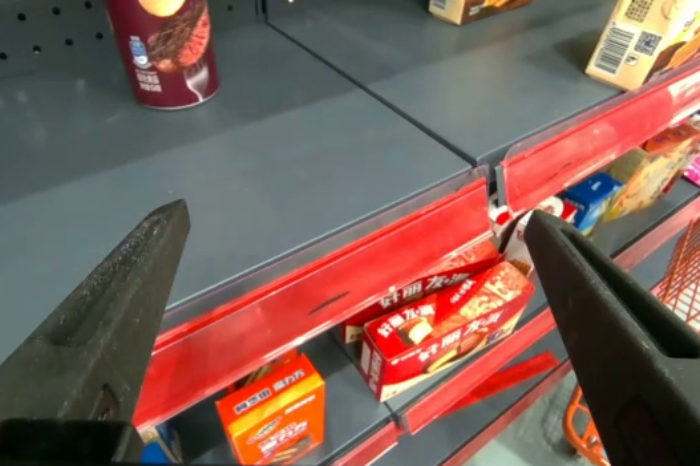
Query: Tell me how long the red box at (419, 339) is, end to end. [mm] Just the number.
Result: 252
Query: what is distance of the red box at (419, 339) to the camera
[mm] Just the number.
Result: 531
